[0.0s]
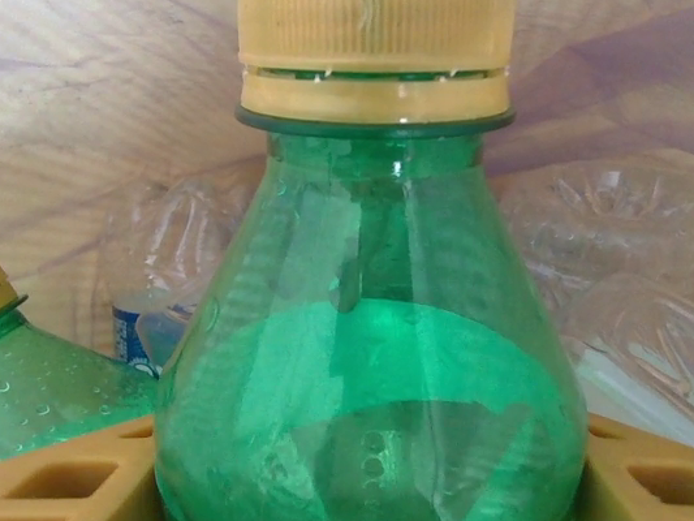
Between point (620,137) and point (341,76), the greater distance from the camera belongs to point (620,137).
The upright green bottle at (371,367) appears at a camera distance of six centimetres.
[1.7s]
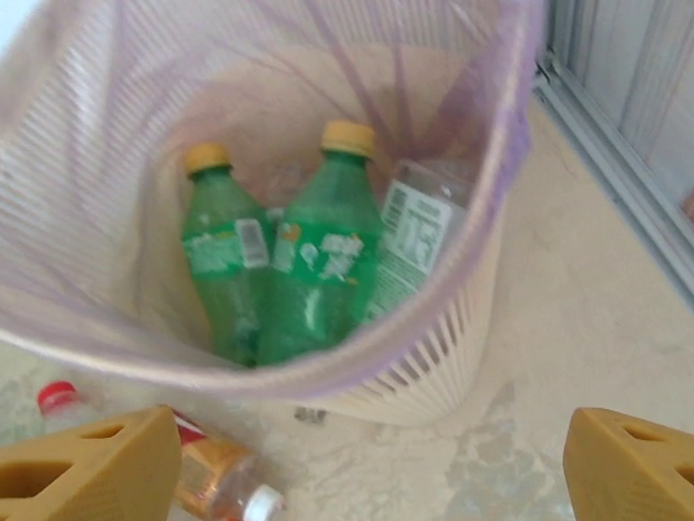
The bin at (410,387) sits twenty-four centimetres from the camera.
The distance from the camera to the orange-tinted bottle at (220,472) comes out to forty centimetres.
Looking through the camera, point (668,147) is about forty-five centimetres away.
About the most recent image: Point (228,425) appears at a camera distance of forty-seven centimetres.
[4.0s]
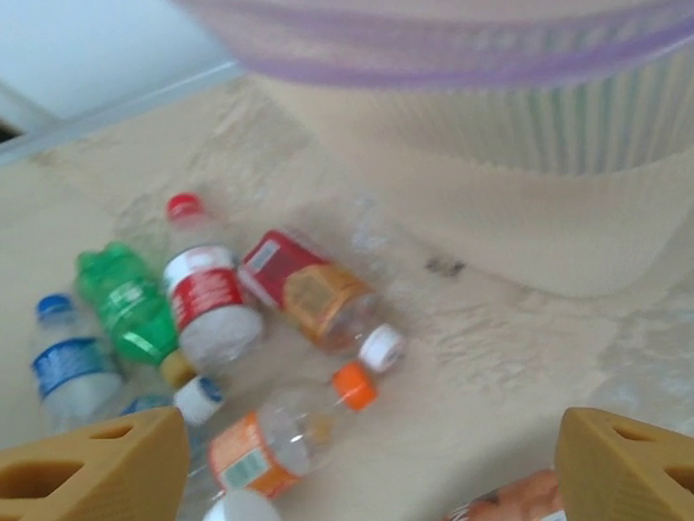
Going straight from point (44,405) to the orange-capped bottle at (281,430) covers twenty-two centimetres.
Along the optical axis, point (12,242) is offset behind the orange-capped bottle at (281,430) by twenty-six centimetres.
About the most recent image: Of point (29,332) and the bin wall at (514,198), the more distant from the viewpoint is point (29,332).
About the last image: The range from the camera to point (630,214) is twenty centimetres.
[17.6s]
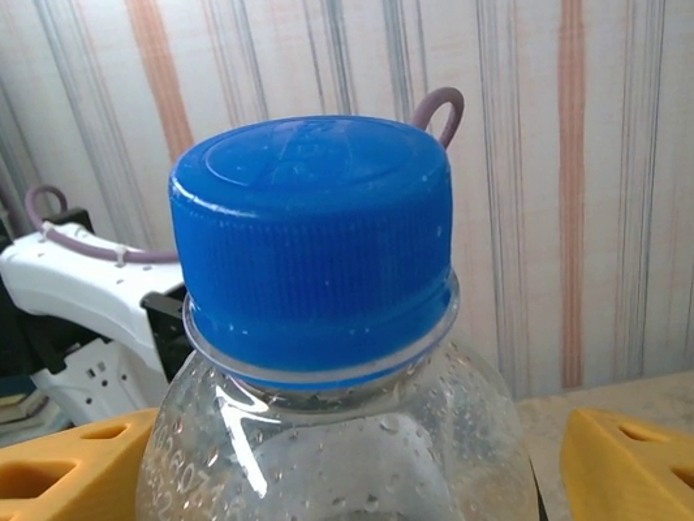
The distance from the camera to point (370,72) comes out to sixty-five centimetres.
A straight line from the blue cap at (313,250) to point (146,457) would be five centimetres long.
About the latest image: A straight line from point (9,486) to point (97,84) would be sixty-eight centimetres long.
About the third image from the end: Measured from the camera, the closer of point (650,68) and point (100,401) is point (650,68).
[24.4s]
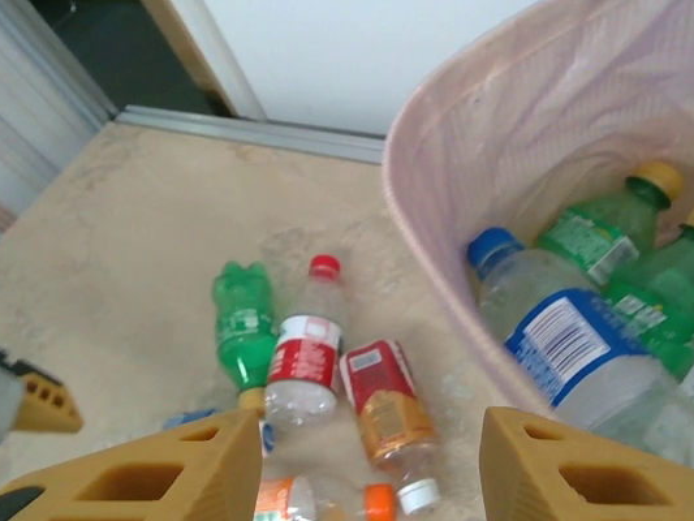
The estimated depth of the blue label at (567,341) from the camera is twenty-three centimetres.
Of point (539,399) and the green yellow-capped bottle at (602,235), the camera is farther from the green yellow-capped bottle at (602,235).
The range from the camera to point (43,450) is fifty-five centimetres.
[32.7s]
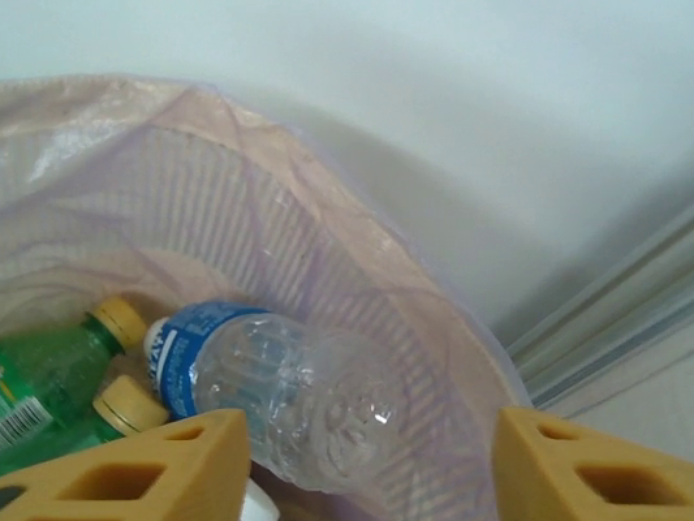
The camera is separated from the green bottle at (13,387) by twenty-five centimetres.
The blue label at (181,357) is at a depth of twenty-four centimetres.
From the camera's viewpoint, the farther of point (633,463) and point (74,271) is point (74,271).
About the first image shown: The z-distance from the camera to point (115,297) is nineteen centimetres.
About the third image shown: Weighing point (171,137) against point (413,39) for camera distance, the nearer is point (413,39).
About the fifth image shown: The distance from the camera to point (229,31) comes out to seventy-three centimetres.
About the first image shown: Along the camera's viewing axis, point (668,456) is seven centimetres out.
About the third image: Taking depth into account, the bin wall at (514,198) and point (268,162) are thirty-three centimetres apart.
